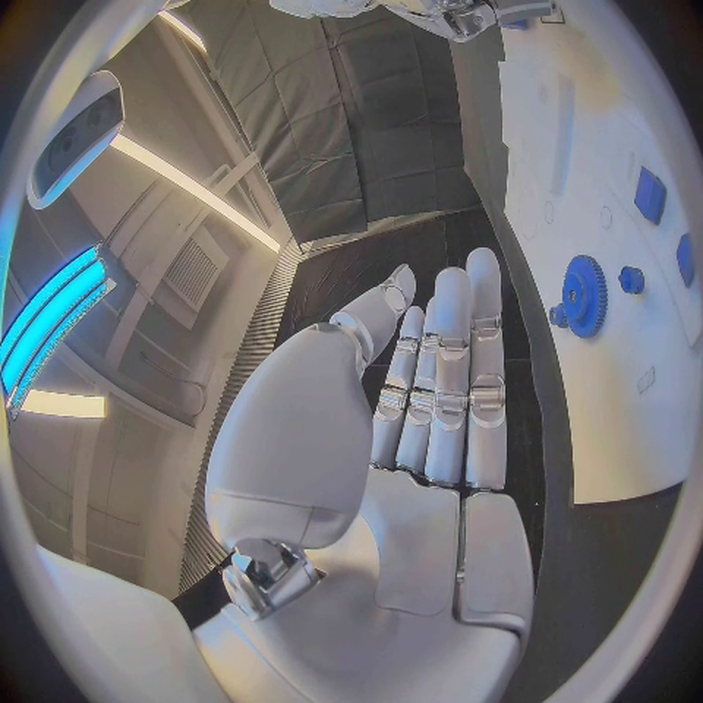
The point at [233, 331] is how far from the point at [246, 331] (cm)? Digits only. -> 16.4
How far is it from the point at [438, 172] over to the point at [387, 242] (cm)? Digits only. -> 44.5
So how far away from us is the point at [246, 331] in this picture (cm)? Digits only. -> 136.2
